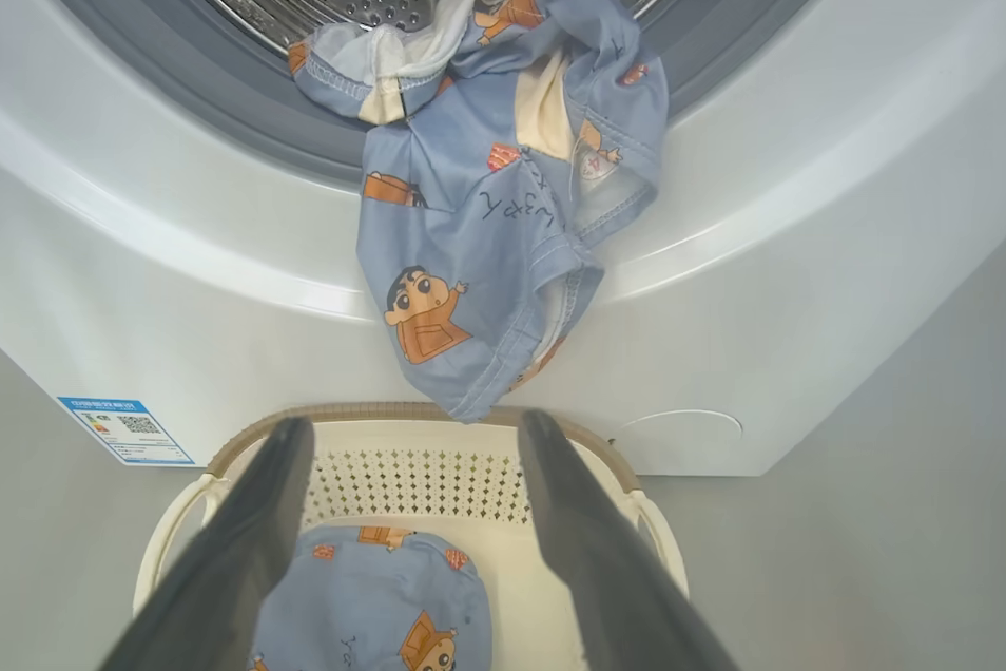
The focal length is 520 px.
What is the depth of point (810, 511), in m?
0.436
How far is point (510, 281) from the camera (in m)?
0.228
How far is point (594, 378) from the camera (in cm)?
32.8
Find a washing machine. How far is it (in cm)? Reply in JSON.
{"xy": [123, 170], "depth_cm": 24.6}
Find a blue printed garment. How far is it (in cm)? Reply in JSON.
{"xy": [513, 94], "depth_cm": 22.3}
